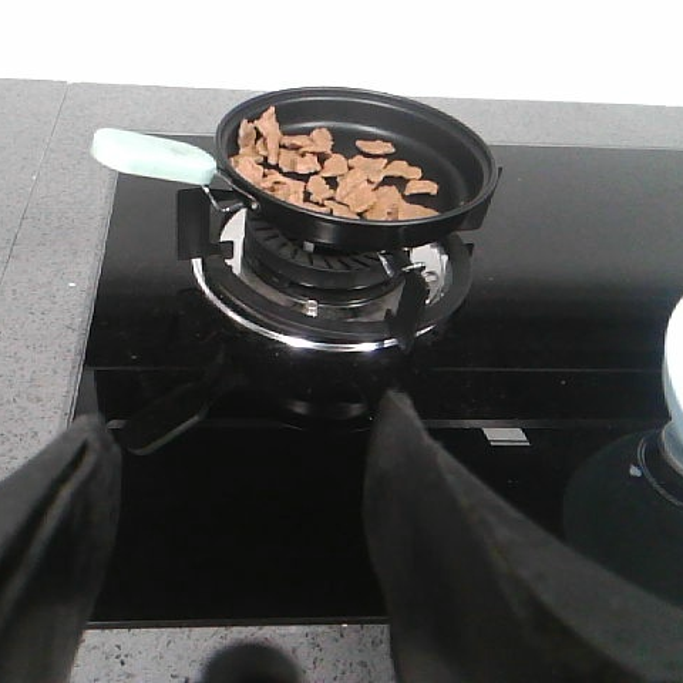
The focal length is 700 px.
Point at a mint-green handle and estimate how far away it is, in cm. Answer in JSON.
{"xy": [131, 152], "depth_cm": 33.0}
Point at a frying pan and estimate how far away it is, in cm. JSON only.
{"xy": [431, 141], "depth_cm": 45.4}
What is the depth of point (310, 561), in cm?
30.7
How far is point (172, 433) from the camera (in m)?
0.355
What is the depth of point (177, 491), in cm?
32.9
